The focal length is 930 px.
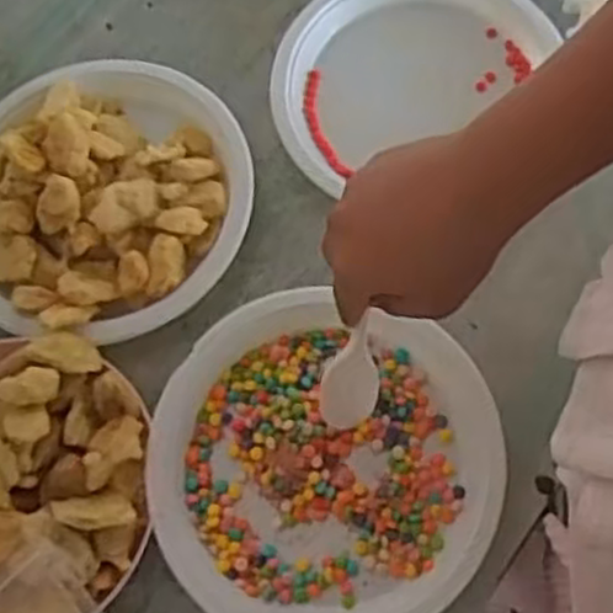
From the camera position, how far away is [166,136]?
65.3 centimetres

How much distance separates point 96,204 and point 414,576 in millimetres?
299

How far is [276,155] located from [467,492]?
25.8 centimetres

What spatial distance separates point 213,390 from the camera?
59.6 centimetres

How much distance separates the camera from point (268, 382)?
59.4cm

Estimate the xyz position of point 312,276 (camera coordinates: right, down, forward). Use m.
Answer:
(0.004, -0.022, 0.624)

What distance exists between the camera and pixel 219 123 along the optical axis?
0.640 metres

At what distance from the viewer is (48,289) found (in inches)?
23.87

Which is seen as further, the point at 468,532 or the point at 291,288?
the point at 291,288

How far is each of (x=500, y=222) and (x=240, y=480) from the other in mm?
242

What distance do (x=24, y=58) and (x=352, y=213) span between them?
0.356 meters

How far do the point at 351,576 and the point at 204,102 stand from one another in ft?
1.062

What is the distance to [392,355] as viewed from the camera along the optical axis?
59.2cm

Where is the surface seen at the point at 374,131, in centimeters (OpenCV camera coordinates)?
(4.9, -12.5, 65.0)

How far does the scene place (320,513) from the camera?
569 mm

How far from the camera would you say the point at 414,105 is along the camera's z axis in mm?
656

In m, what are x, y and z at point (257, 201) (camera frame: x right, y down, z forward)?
(-0.033, -0.074, 0.640)

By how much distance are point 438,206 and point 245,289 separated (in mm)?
207

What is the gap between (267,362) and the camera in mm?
599

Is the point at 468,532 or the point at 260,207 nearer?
the point at 468,532
